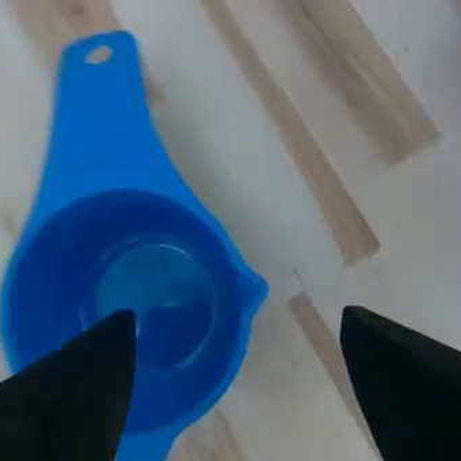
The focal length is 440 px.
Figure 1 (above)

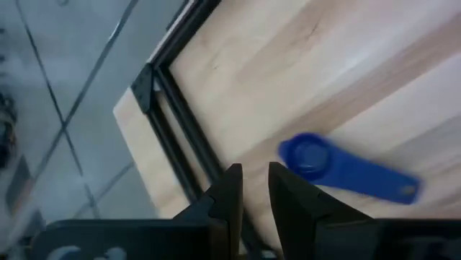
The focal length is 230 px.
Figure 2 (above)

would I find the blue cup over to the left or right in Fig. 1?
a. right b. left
b.
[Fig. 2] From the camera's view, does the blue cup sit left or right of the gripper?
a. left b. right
b.
